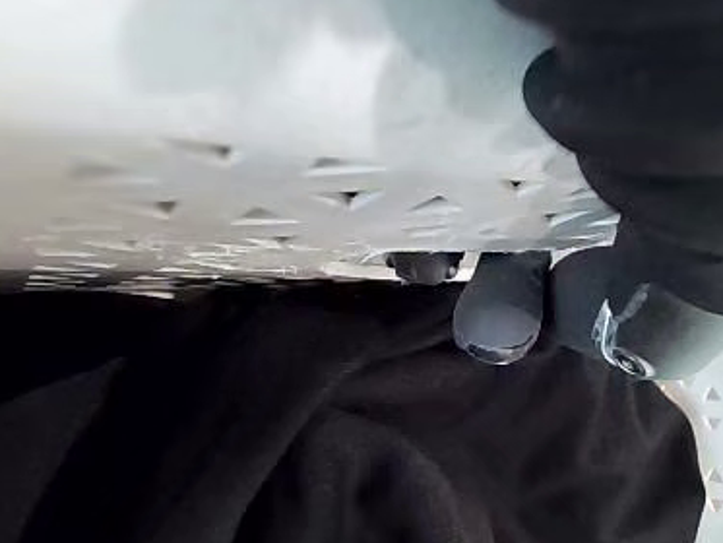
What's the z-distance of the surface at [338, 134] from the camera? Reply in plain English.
I'd say 6.5cm.
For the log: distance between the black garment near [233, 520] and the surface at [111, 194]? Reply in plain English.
Looks like 7.0cm.
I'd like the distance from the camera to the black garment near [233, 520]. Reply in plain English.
The camera is 12.0cm from the black garment near [233, 520].
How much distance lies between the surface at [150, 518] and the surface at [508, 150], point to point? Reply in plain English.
It's about 9.7cm.
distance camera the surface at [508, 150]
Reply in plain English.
7.1cm from the camera.
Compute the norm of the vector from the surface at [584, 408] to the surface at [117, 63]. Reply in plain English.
Straight line: 14.4cm.
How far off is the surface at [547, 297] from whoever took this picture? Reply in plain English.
Looks like 11.9cm.
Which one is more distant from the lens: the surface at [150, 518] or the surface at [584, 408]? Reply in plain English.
The surface at [584, 408] is further away.
